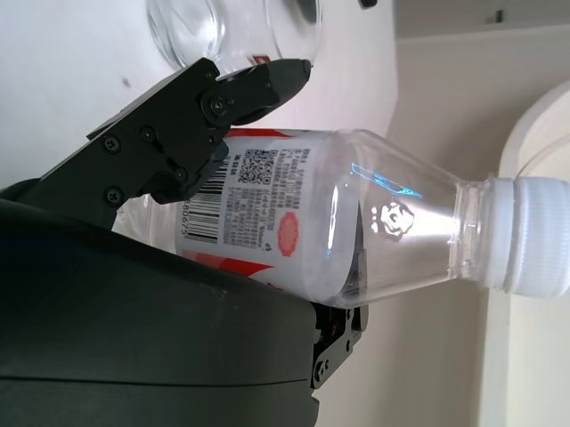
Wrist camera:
Input: Under 10 cm from the camera, the surface at (67, 326)? (Y/N)
Output: Y
Input: Determine whether the surface at (108, 36) or the surface at (207, 339) is closer to the camera. Answer in a sentence.
Output: Between the surface at (108, 36) and the surface at (207, 339), the lens is nearest to the surface at (207, 339).
Input: Tell me if the surface at (29, 20) is nearer to the camera than 30 cm. (Y/N)
Output: Y
Input: Which has the larger depth value, the surface at (57, 63) or the surface at (105, 219)? Answer in a sentence.
Output: Comparing how far the surface at (57, 63) and the surface at (105, 219) are from the camera, the farther is the surface at (57, 63).
